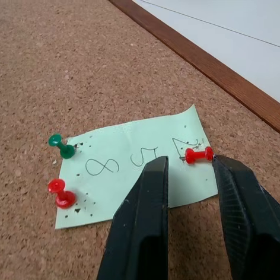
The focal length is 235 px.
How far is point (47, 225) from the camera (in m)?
0.10
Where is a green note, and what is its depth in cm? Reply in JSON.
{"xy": [136, 166], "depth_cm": 11.4}
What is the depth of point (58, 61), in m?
0.17
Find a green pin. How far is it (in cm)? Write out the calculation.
Pixel: (60, 146)
Edge pixels: (51, 135), (72, 155)
Size in pixels = sqrt((72 - 51)**2 + (155 - 135)**2) = 29 px
True size ~ 1.4 cm
Distance from the camera = focal length * true size / size in pixels = 235 * 1.4 / 29 = 11.3 cm
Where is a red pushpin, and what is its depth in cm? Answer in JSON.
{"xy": [61, 192], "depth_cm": 9.2}
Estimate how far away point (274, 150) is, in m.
0.12
